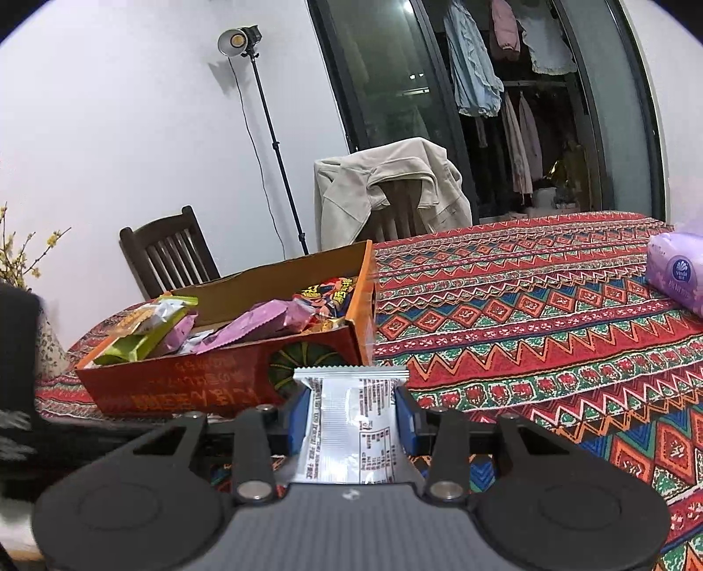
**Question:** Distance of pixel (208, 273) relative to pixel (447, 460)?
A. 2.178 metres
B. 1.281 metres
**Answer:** B

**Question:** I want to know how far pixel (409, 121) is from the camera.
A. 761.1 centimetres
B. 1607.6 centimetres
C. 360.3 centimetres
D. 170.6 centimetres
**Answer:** D

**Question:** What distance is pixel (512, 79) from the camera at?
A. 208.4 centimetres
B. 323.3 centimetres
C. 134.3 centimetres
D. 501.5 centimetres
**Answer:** A

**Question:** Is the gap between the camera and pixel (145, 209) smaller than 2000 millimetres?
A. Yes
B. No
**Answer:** A

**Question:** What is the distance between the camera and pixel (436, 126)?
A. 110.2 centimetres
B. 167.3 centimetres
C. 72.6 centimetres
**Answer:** B

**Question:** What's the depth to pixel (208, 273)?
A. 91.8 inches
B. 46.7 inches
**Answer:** B

